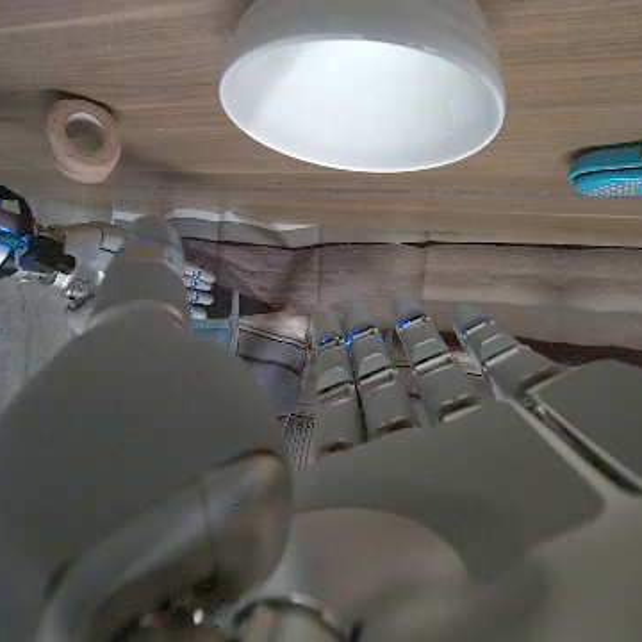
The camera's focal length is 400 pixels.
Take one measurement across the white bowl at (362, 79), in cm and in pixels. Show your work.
Actual span ≈ 12.5 cm
Opposite edges: (220, 86), (503, 86)
Span in pixels = 503 - 220 = 283 px
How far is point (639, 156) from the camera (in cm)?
32.6
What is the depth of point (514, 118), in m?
0.313
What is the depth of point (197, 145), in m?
0.454
